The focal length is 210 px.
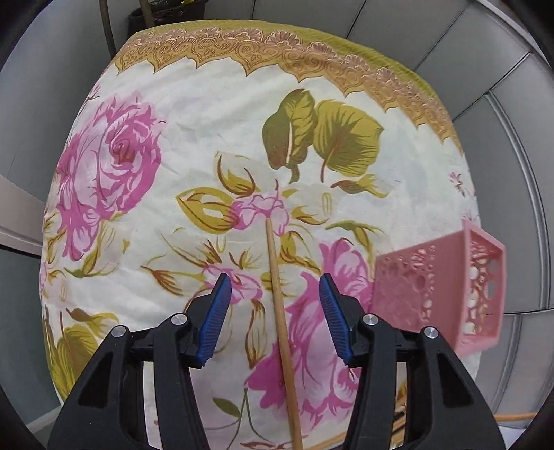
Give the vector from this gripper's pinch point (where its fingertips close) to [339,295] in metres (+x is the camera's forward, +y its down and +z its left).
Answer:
(-0.036, -0.002, -0.030)

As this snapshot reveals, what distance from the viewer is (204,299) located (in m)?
0.090

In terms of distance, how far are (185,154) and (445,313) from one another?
0.218 meters

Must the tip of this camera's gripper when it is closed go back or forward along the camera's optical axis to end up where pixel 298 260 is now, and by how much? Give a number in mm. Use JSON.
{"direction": "forward", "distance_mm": 33}

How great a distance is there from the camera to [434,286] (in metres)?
0.099

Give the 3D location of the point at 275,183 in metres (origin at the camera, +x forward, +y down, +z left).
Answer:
(0.174, -0.035, 0.001)

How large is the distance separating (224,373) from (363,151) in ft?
0.792

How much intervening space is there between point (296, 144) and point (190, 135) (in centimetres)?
9.7

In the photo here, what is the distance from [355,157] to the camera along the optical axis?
0.197 meters

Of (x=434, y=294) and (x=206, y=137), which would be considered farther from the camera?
(x=206, y=137)

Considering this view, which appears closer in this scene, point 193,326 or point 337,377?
point 193,326

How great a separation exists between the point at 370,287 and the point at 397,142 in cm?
17.7

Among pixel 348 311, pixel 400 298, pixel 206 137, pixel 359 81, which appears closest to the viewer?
pixel 348 311

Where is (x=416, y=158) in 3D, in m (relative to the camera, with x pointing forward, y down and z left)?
(0.220, -0.086, -0.177)

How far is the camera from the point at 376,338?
63mm

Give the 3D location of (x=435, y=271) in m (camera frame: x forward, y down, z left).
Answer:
(0.103, 0.028, -0.097)

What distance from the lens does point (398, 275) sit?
0.140m

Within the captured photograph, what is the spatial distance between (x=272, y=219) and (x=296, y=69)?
0.645 feet

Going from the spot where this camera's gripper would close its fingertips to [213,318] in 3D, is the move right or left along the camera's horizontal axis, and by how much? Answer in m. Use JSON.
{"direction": "left", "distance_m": 0.027}

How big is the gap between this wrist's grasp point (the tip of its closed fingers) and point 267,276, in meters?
0.026

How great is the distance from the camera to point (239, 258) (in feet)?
0.509

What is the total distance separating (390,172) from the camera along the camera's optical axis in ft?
0.667

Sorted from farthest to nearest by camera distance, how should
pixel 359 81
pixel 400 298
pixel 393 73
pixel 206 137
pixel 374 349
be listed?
pixel 393 73, pixel 359 81, pixel 206 137, pixel 400 298, pixel 374 349

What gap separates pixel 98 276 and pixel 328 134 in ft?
0.818

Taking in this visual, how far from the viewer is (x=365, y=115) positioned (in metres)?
0.217

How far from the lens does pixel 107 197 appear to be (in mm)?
141

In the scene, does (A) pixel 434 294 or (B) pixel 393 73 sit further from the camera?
(B) pixel 393 73
